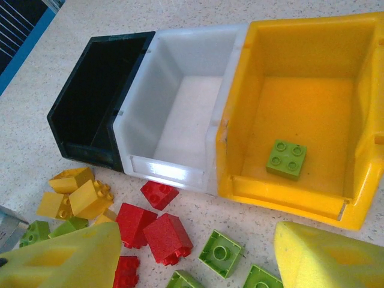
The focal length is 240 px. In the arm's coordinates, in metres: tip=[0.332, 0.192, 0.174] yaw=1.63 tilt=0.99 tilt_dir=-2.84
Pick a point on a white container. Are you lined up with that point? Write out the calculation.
White container: pixel (180, 120)
Spot straight below the gripper: (252, 254)
Offset right in the picture: about -0.078 m
Offset up in the picture: about 0.171 m
Picture right, in the arm's axes = (cos(yaw), sin(yaw)) = (cos(1.63), sin(1.63)) = (-0.059, 0.998)
Picture up, in the arm's axes = (-sin(yaw), cos(yaw)) = (-0.998, -0.059)
Move = offset right * picture right + offset up * picture up = -0.078 * (-0.059, 0.998) + 0.171 * (-0.998, -0.059) = (-0.166, -0.088) m
Goal = tip + move = (0.332, 0.192) + (-0.166, -0.088) = (0.166, 0.104) m
Distance to move = sqrt((-0.166)^2 + (-0.088)^2) = 0.188 m
Lined up (within 0.02 m)? 0.188 >= 0.02, so no
